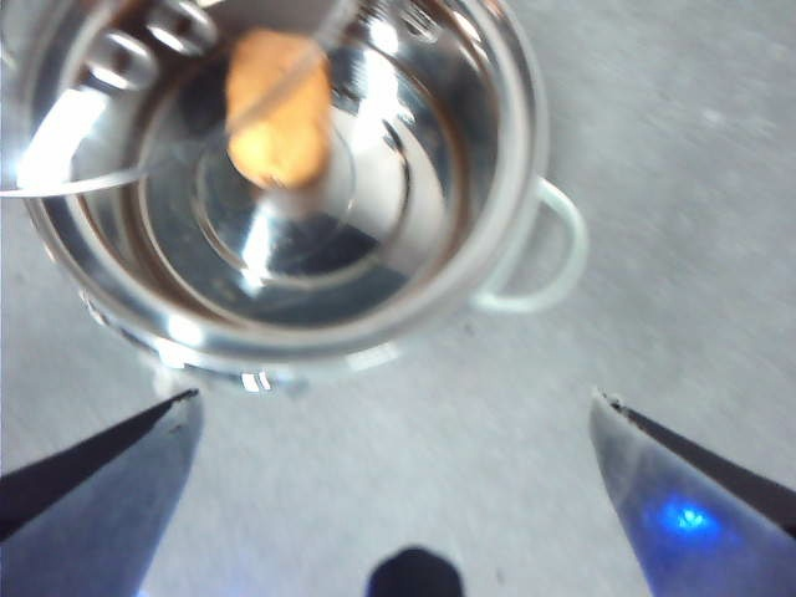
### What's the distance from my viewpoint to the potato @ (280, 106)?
Looks like 27.5 cm.

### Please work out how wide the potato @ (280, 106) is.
I'd estimate 5.2 cm.

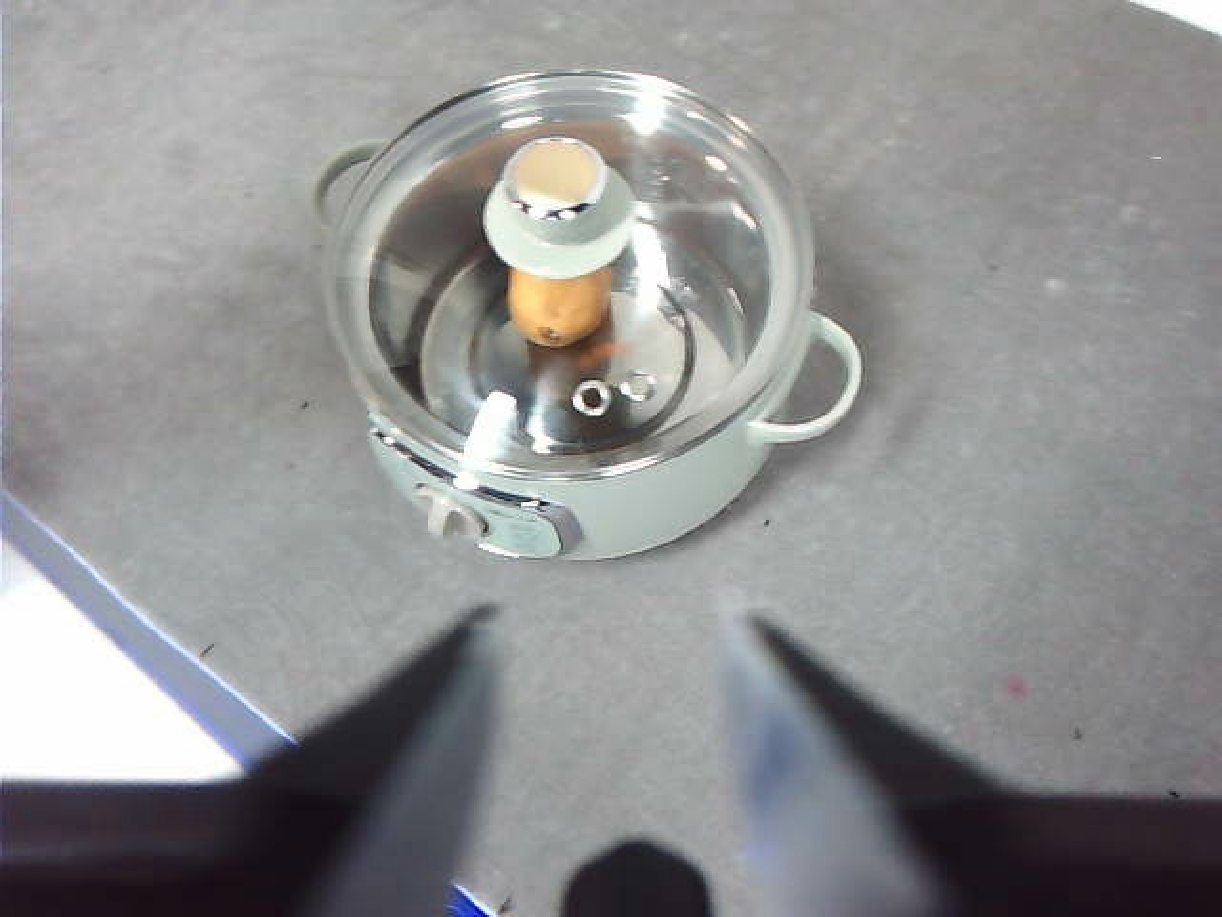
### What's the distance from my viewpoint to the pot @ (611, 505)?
Looks like 40.8 cm.

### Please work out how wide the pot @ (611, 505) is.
I'd estimate 23.5 cm.

